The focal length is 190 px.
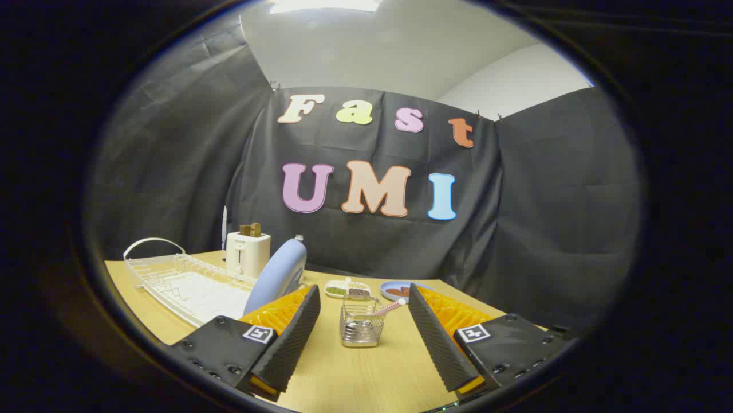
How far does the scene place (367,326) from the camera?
0.950 ft

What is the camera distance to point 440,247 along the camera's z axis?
3.348ft

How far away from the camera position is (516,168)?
36.29 inches

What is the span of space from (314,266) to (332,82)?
87.63 inches

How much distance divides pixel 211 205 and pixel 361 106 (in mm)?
1219

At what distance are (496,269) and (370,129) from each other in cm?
129.3

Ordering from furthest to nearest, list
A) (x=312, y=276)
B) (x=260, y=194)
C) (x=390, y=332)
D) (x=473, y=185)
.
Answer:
(x=473, y=185) > (x=260, y=194) > (x=312, y=276) > (x=390, y=332)

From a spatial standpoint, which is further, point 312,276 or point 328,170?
point 328,170

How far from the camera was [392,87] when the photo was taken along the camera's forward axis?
5.784ft

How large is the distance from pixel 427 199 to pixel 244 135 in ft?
4.22

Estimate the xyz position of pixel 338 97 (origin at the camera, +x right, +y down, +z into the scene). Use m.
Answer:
(-0.232, -0.978, 1.104)

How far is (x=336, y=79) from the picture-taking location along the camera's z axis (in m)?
1.61

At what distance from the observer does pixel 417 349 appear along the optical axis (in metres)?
0.29

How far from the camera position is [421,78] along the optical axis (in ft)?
5.22

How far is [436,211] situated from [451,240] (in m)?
0.21

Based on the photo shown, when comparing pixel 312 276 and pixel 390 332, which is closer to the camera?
pixel 390 332

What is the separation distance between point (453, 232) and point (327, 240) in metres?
0.74

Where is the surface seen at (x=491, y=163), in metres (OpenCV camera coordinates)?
(0.838, -0.409, 1.061)

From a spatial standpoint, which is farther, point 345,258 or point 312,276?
point 345,258

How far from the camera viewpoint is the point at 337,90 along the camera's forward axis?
44.01 inches

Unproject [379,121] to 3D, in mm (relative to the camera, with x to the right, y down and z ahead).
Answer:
(59, -707, 1099)

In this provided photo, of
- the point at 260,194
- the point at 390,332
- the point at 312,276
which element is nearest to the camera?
the point at 390,332

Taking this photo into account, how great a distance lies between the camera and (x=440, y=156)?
1112 mm
